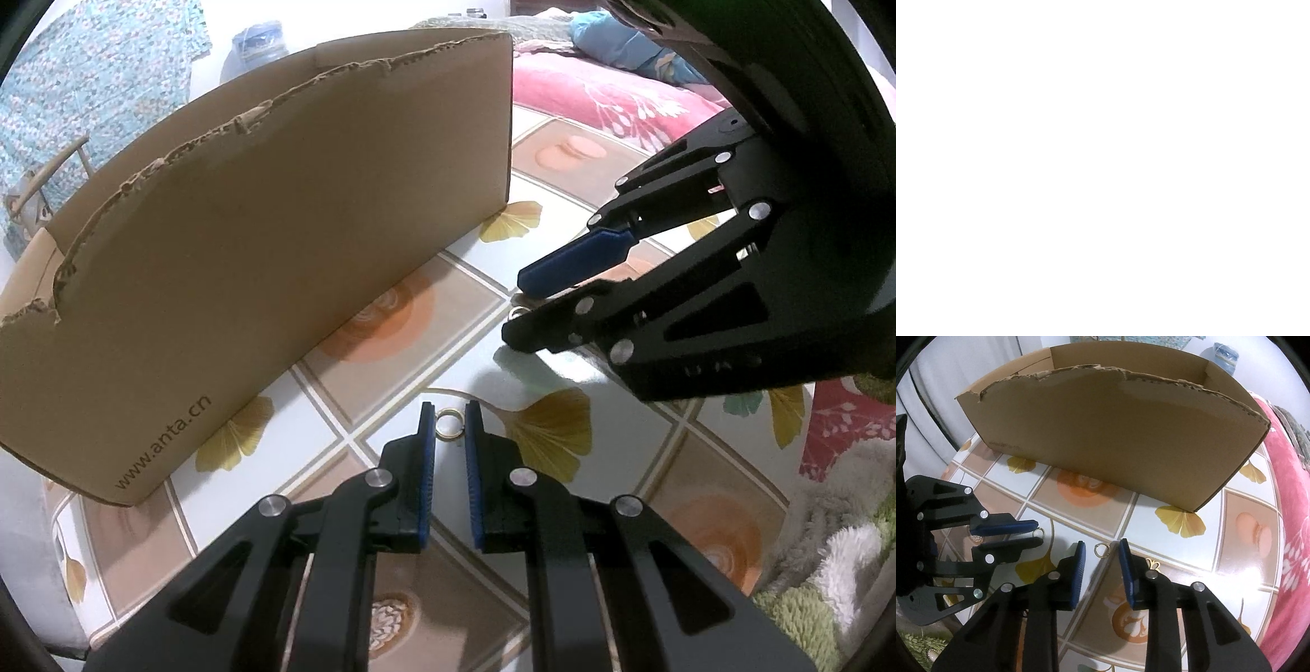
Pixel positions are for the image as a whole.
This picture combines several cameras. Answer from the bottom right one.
Query: Along the viewing direction, how far away is pixel (1048, 489)? Round it.
Result: The distance from the camera to pixel (1048, 489) is 16 centimeters.
Query: Pixel (1178, 492) to pixel (1141, 534), how far? Round it.
Result: Pixel (1141, 534) lies at a distance from pixel (1178, 492) of about 5 centimeters.
Query: Between pixel (1128, 518) and pixel (1089, 548), how far is it? Round it.
Result: Pixel (1128, 518) lies at a distance from pixel (1089, 548) of about 4 centimeters.
Query: distance camera pixel (1089, 548)
Round it.
Result: The camera sees pixel (1089, 548) at a depth of 13 centimeters.
Query: Give me the direct distance from pixel (1048, 489) to pixel (1083, 439). Round it.
Result: Measured in 3D, the distance from pixel (1048, 489) to pixel (1083, 439) is 7 centimeters.
Query: How far off is pixel (1128, 518) from whoever took this picture? Round it.
Result: Measured from the camera, pixel (1128, 518) is 14 centimeters away.
Query: What's the range from the camera to pixel (1141, 534)? Round it.
Result: Measured from the camera, pixel (1141, 534) is 13 centimeters away.
Query: what depth is pixel (989, 581) at
Round it.
Result: The z-distance from the camera to pixel (989, 581) is 8 centimeters.
